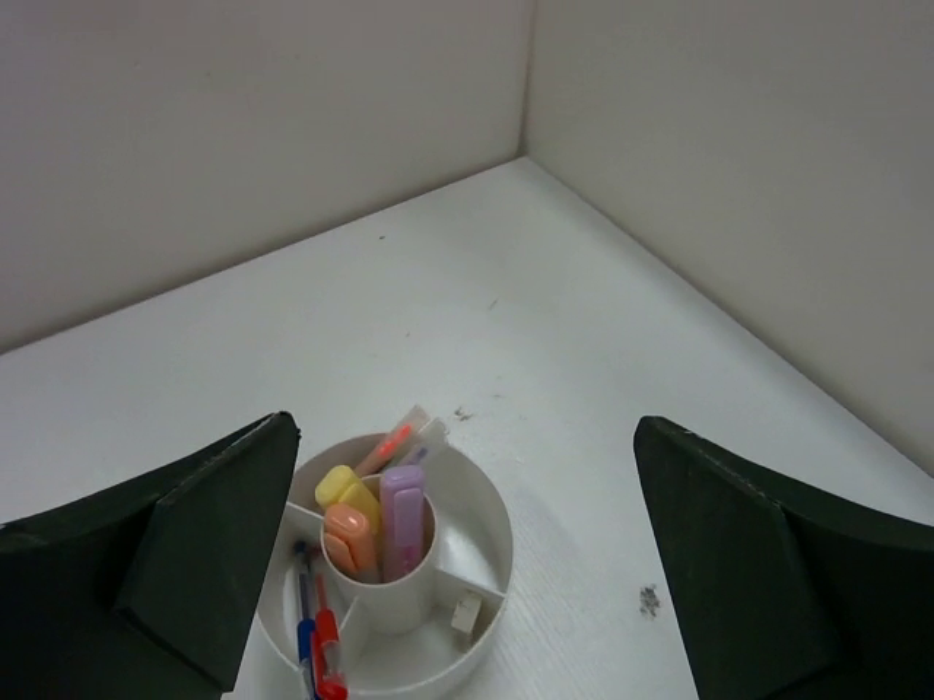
Along the gripper's pointing direction, the blue pen at x=302, y=582 lies ahead of the fingertips by 3.0 cm.
Relative to the end effector, the blue pen at x=302, y=582 falls on the left.
